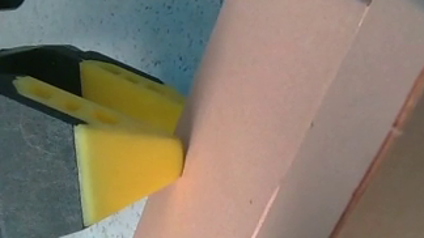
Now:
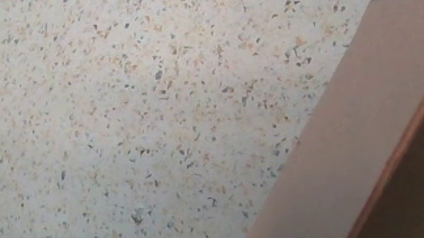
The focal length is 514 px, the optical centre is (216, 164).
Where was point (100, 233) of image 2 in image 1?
hidden
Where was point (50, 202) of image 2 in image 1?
hidden
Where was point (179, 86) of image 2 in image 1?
[180, 0]
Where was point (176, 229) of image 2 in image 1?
hidden
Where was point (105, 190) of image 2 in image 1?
hidden
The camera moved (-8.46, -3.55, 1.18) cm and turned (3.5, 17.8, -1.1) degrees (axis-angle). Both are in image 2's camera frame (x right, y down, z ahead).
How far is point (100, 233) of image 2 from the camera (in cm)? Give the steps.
In image 1: hidden, so can't triangulate
Depth by eye ≈ 27.2 cm
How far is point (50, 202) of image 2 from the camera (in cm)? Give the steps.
In image 1: hidden, so can't triangulate
Depth by eye ≈ 29.9 cm
